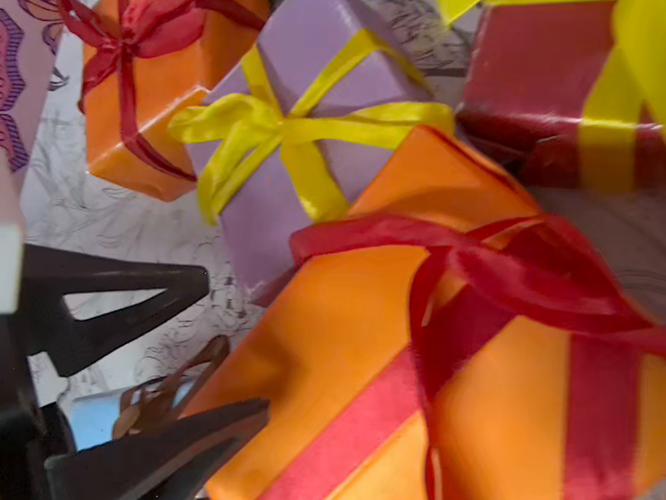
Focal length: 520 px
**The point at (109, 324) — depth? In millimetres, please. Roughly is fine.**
232

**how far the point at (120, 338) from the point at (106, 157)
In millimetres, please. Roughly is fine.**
196

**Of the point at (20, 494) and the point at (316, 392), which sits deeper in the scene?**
point at (316, 392)

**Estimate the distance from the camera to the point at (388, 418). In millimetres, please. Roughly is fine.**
189

